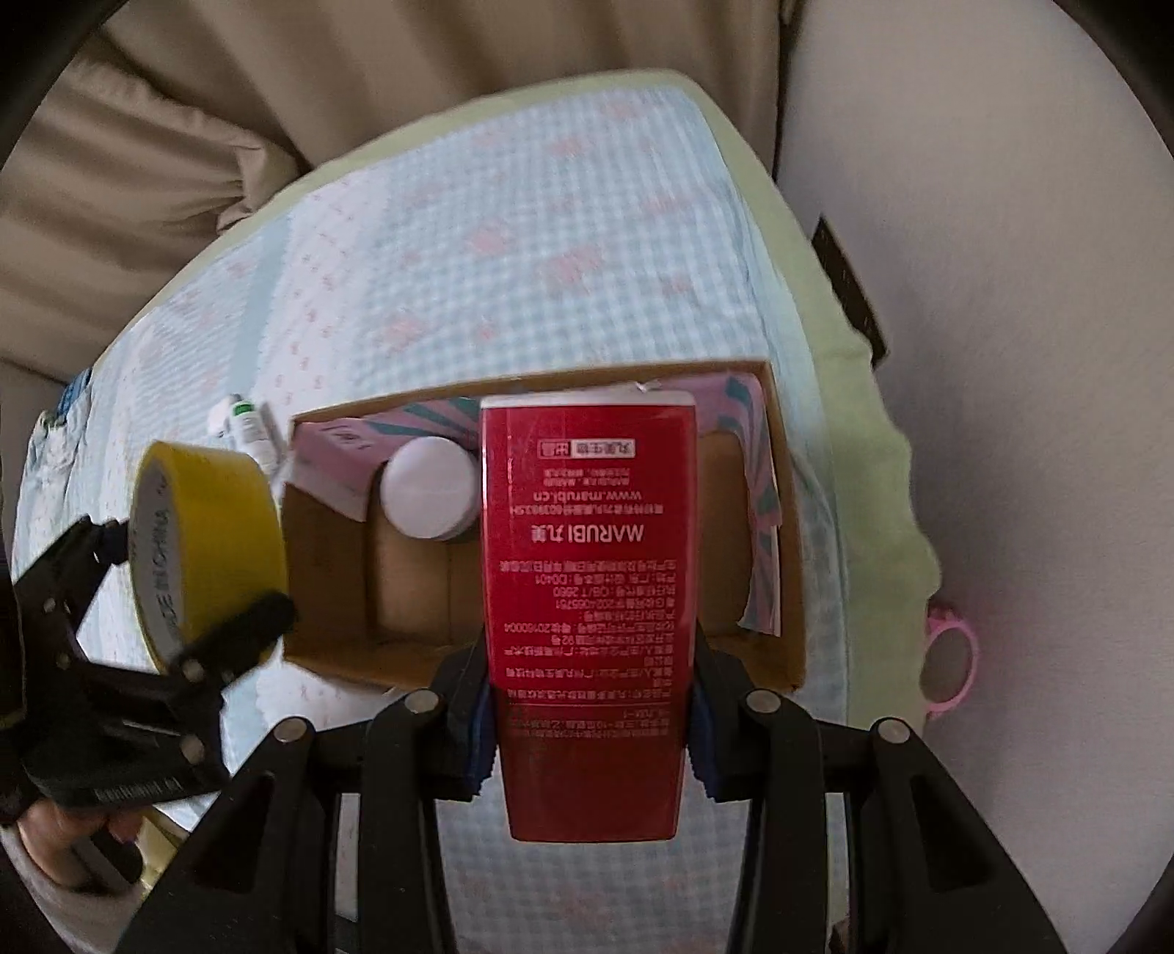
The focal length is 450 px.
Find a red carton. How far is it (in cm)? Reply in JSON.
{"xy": [588, 525], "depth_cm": 8.5}
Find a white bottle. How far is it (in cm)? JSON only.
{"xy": [430, 488], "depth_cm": 28.6}
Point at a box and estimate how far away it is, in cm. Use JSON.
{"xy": [385, 604], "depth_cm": 33.2}
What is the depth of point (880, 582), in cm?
28.2
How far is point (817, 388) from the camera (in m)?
0.304
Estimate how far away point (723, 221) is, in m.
0.335
